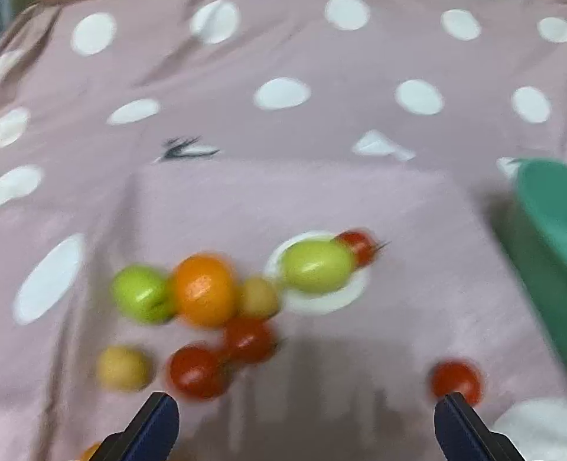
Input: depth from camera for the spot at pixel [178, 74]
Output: ~49.2 centimeters.
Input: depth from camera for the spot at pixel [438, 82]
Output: ~49.8 centimeters.
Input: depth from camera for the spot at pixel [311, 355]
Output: ~19.6 centimeters.
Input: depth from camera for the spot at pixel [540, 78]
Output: ~46.9 centimeters.
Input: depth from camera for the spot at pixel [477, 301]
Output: ~20.4 centimeters.
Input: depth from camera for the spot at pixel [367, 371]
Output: ~18.7 centimeters.
